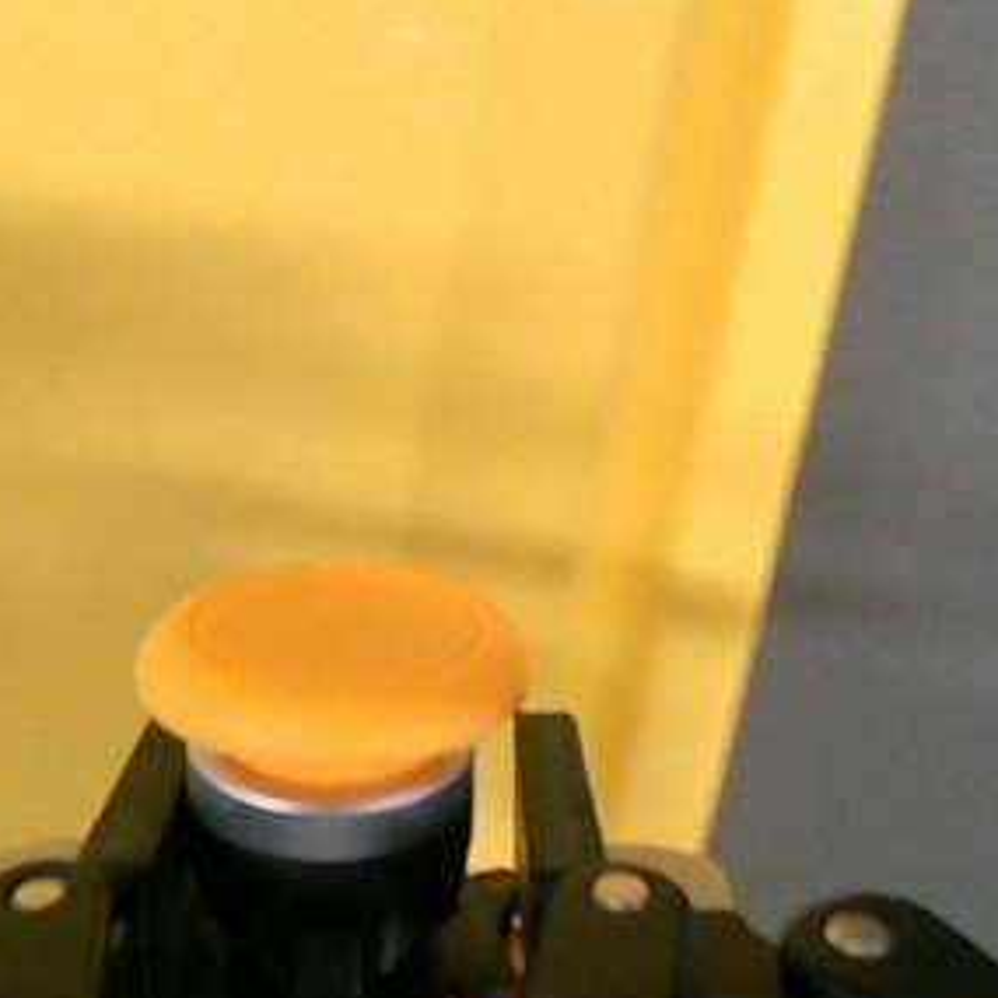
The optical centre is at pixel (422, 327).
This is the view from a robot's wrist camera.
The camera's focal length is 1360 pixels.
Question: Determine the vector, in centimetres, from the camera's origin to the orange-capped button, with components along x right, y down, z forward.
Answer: (-0.9, 3.4, 13.1)

